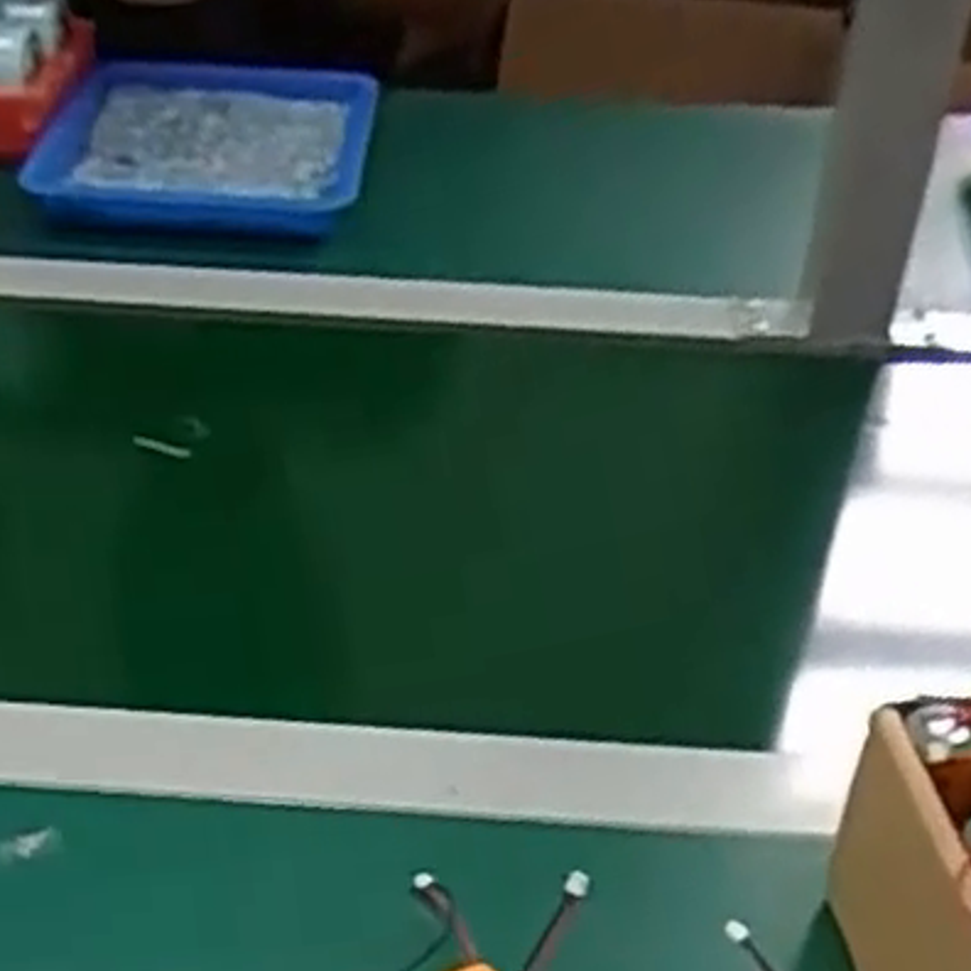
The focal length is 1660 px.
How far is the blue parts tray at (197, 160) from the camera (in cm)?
93.8
